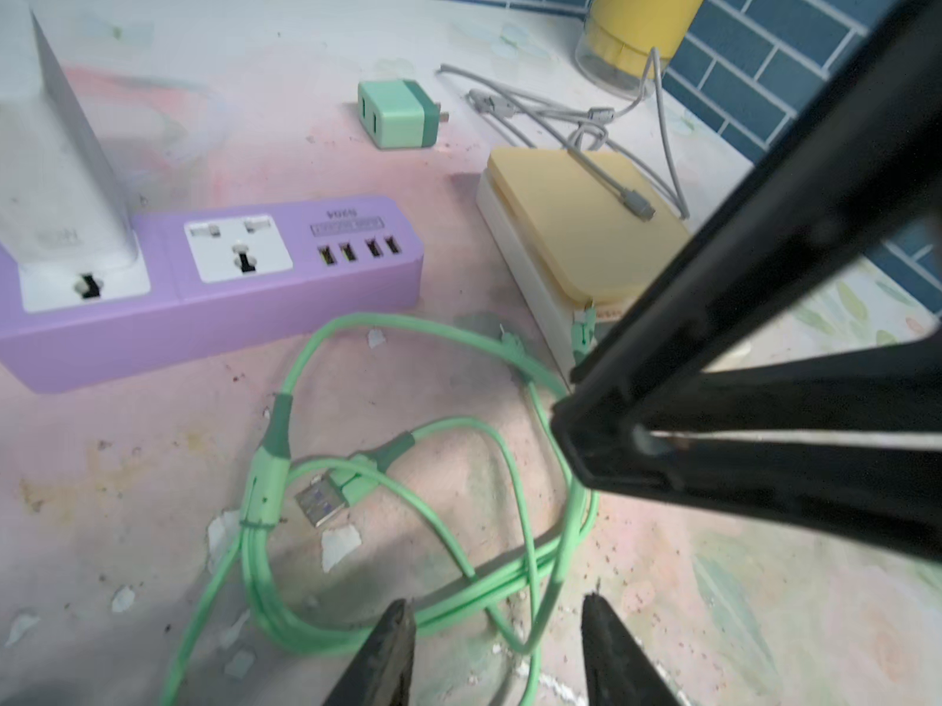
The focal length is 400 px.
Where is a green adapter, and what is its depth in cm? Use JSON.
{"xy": [401, 118], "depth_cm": 26.9}
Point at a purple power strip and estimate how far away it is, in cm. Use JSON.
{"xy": [79, 346], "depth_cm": 13.6}
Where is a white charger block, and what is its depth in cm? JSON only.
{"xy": [28, 169], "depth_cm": 11.4}
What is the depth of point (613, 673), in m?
0.068
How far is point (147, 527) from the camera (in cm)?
13.1
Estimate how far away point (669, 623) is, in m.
0.169
